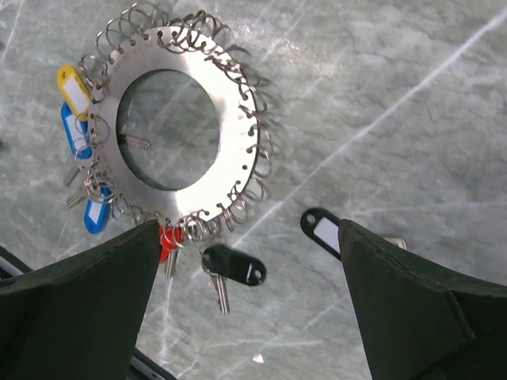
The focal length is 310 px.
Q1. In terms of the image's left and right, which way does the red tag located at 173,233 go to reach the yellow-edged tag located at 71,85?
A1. left

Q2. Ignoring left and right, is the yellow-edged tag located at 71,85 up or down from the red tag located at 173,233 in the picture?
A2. up

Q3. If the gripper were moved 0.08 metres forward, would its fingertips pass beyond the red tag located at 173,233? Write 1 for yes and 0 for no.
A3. 1

